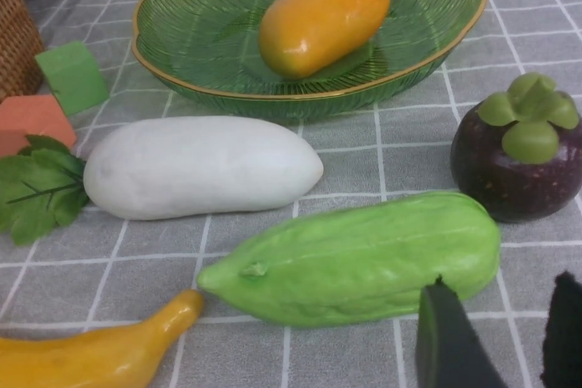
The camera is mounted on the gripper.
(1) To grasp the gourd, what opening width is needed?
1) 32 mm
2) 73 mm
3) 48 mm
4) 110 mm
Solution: 3)
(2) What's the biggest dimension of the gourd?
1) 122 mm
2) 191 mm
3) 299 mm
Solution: 1)
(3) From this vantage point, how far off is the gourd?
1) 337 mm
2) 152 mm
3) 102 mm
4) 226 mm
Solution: 4)
